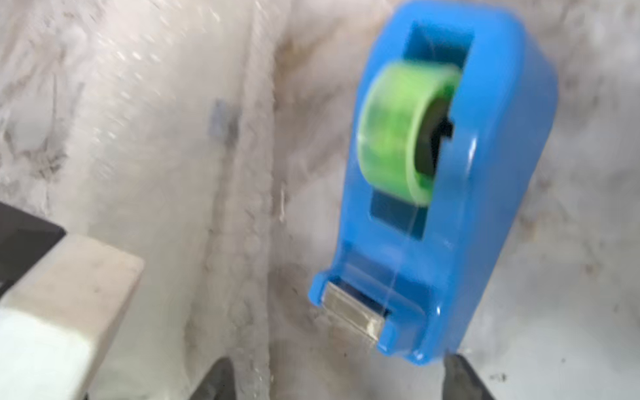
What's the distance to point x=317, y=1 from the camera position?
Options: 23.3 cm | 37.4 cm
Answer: 23.3 cm
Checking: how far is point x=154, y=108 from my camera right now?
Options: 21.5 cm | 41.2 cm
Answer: 21.5 cm
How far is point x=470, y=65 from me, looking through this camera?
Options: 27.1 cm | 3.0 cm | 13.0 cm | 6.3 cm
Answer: 13.0 cm
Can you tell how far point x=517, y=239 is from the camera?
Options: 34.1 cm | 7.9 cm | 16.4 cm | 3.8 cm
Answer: 16.4 cm
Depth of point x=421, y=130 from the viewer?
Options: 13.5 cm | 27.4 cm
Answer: 13.5 cm
